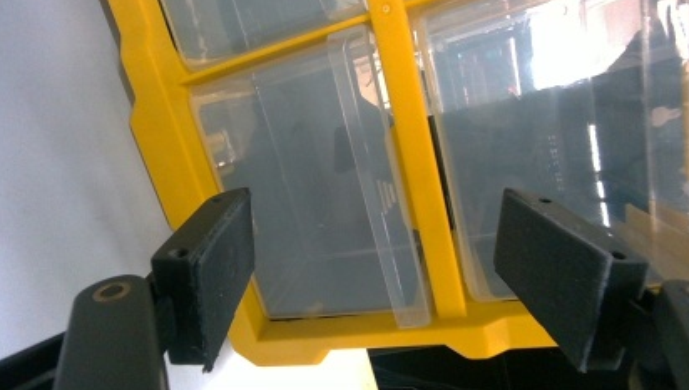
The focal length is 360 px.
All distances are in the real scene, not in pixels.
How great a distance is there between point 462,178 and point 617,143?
0.054m

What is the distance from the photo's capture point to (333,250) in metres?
0.156

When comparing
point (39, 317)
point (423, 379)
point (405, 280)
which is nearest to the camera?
point (39, 317)

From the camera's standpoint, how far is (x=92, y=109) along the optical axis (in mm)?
138

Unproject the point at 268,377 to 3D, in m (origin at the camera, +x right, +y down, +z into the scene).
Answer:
(-0.046, 0.110, 0.217)

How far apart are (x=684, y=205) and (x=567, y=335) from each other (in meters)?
0.083

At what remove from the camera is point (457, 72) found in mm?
129

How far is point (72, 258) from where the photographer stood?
0.121 meters

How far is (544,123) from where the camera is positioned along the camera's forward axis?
0.130 meters

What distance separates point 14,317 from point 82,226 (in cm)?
3.3

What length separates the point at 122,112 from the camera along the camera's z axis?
151 millimetres

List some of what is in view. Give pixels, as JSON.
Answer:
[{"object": "clear drawer", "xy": [321, 188]}]

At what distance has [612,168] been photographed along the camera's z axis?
0.430ft

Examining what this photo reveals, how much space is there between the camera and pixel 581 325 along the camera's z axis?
7.4 centimetres

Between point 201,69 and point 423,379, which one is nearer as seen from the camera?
point 201,69

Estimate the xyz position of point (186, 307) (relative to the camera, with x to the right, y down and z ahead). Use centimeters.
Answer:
(-3.1, 2.2, 7.0)

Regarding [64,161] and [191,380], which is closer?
[64,161]
